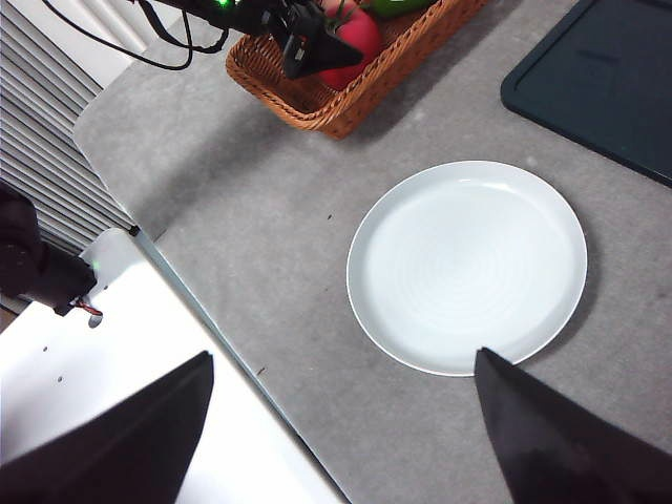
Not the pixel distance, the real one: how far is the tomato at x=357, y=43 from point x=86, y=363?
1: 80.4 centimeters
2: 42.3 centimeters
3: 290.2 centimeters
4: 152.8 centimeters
2: 42.3 centimeters
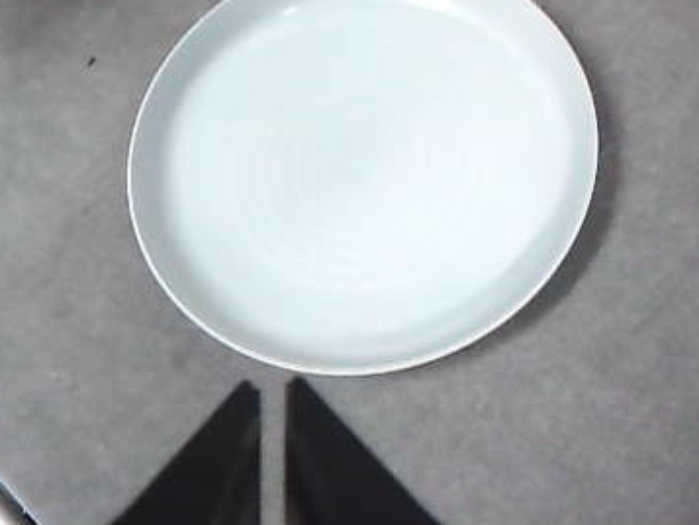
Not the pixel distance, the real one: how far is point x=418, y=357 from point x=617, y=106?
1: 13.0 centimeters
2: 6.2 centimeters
1: 13.0 centimeters
